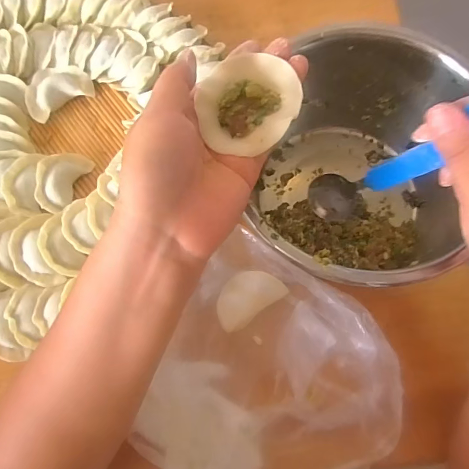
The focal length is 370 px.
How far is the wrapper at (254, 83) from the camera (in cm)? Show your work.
Edges: (193, 103), (302, 103)
Actual size ≈ 6.4 cm
Apparent size = 302 - 193 = 109 px
Distance = focal length · actual size / apparent size = 370 · 6.4 / 109 = 21.7 cm
